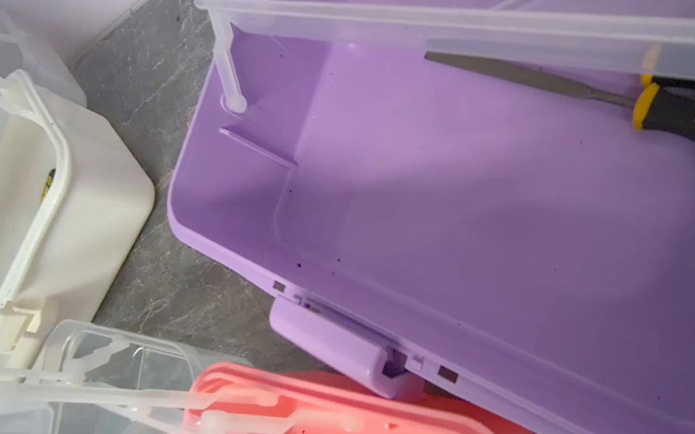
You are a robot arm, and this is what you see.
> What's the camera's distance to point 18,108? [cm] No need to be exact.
35
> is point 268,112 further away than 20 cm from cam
yep
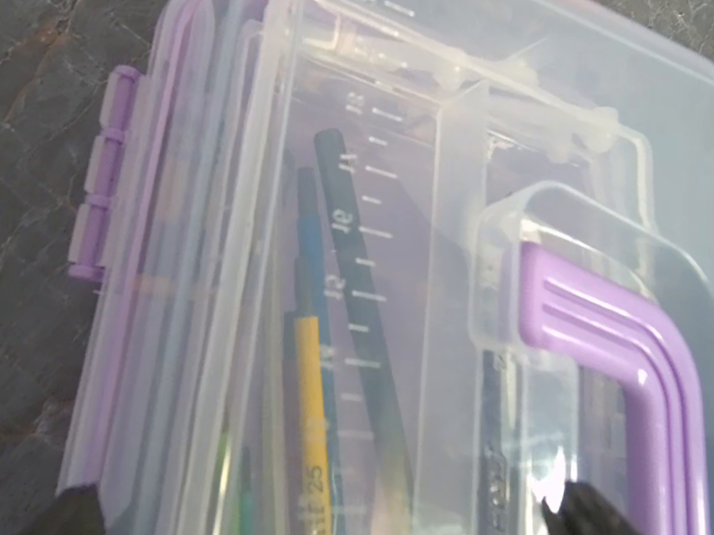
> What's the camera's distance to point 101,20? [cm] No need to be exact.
19
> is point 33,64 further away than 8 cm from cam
yep
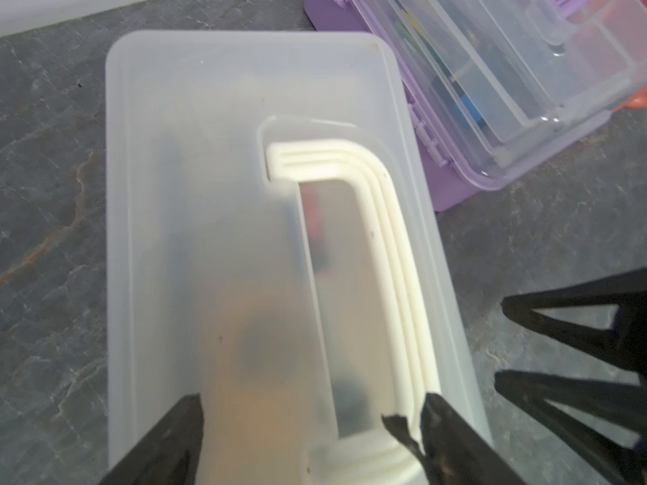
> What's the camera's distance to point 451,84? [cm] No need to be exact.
22
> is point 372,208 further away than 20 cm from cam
nope
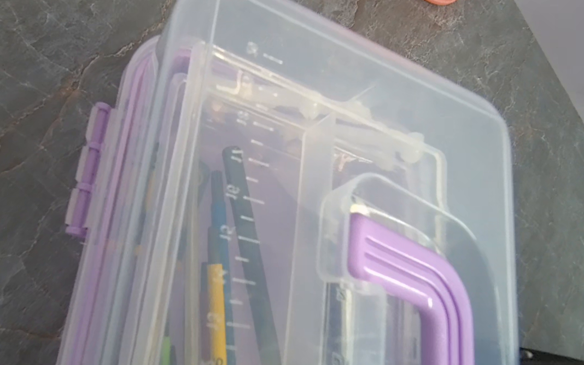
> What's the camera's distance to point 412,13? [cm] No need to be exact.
38
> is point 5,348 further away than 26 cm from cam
nope
